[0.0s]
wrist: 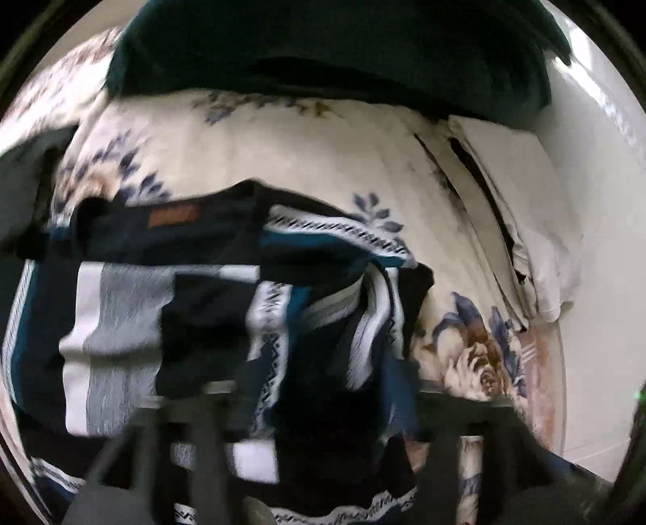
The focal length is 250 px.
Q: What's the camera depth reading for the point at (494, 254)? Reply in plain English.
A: Close to 217 millimetres.
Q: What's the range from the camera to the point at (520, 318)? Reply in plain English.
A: It's roughly 203 millimetres from the lens.
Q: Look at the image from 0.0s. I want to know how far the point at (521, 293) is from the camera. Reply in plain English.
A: About 211 millimetres.
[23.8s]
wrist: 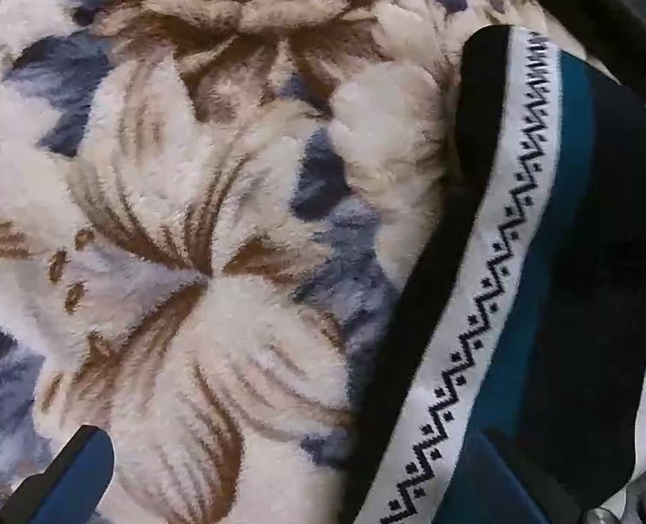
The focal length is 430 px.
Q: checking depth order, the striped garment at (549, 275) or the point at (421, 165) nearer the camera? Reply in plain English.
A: The nearer one is the striped garment at (549, 275).
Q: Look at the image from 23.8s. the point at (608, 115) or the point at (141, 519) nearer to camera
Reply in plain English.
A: The point at (141, 519) is closer to the camera.
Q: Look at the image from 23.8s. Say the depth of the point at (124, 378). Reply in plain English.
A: Estimated at 131 millimetres.
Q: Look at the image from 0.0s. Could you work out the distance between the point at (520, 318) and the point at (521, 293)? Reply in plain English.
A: ~29 millimetres
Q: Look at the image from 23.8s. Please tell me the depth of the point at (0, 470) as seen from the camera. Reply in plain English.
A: Roughly 109 millimetres from the viewpoint.
